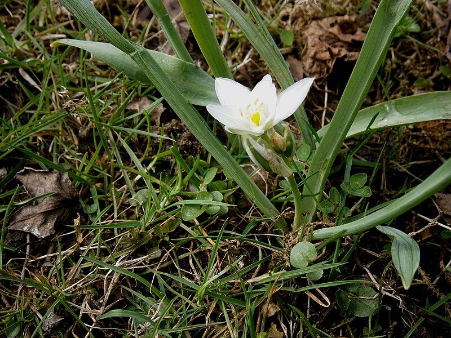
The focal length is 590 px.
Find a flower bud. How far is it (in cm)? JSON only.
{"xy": [266, 155], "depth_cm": 17.1}
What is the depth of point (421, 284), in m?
0.200
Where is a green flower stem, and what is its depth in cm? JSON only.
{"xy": [296, 203], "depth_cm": 19.1}
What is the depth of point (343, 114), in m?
0.188
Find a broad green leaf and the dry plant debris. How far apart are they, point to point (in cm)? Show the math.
Broad green leaf: at (168, 63), depth: about 21.0 cm
Dry plant debris: at (45, 205), depth: about 22.5 cm
Difference across the image: about 7.1 cm
Depth difference = 22.5 - 21.0 = 1.5 cm
Distance = sqrt(difference across the image^2 + depth difference^2) = sqrt(7.1^2 + 1.5^2) = 7.3 cm
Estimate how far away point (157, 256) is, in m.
0.210
